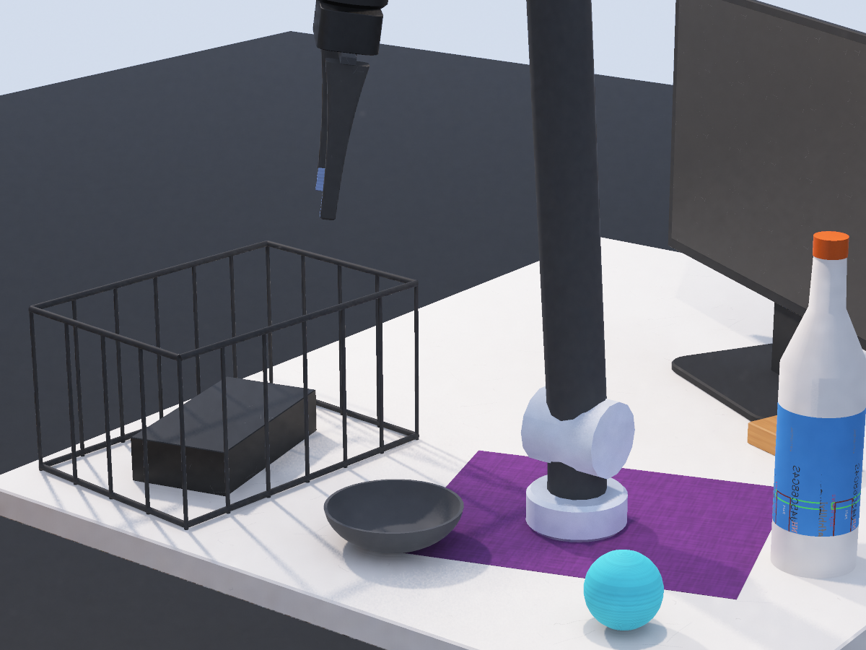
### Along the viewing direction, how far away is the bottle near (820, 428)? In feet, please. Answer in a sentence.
The range from the camera to the bottle near (820, 428) is 6.1 feet.

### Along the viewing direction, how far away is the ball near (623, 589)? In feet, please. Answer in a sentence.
The range from the camera to the ball near (623, 589) is 5.8 feet.

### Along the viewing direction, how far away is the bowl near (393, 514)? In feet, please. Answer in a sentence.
The range from the camera to the bowl near (393, 514) is 6.6 feet.

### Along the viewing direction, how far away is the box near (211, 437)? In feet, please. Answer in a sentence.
The range from the camera to the box near (211, 437) is 6.9 feet.

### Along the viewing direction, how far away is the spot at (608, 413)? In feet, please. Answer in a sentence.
The range from the camera to the spot at (608, 413) is 6.4 feet.

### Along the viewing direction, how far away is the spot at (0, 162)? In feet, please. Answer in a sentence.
The range from the camera to the spot at (0, 162) is 20.5 feet.

